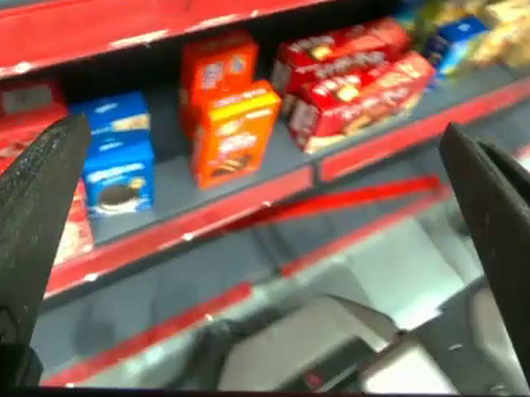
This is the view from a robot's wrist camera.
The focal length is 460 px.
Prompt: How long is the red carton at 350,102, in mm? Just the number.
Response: 263

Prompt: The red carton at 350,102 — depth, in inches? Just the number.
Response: 28.0

